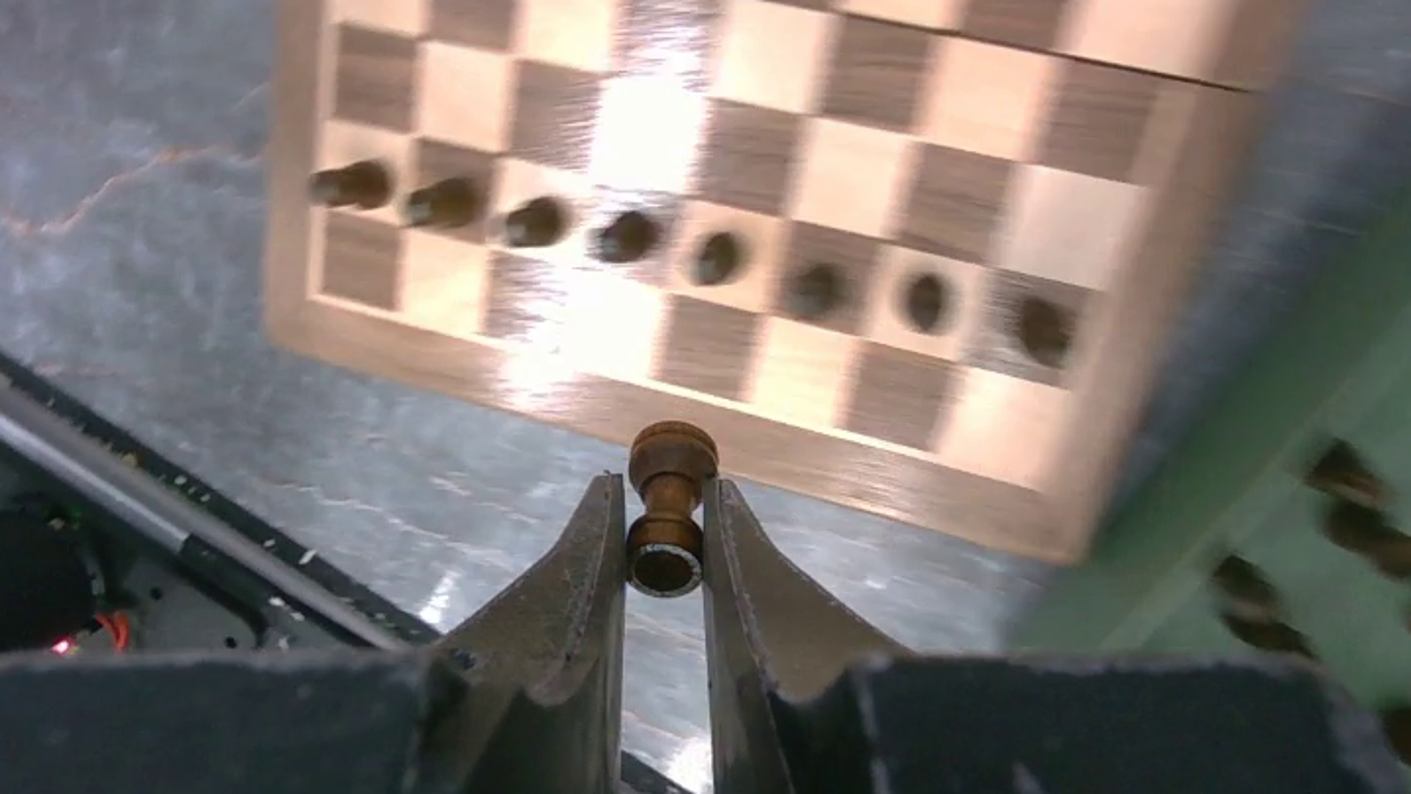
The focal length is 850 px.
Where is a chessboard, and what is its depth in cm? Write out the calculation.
Pixel: (759, 179)
Edges: (268, 242), (1205, 242)
Span in the image = 1205 - 268 = 937 px
Physical span ≈ 29.4 cm
Depth = focal length * physical span / span in the image = 850 * 29.4 / 937 = 26.7 cm
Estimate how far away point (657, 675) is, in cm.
33.7
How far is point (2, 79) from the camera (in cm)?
32.7
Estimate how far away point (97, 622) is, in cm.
37.3
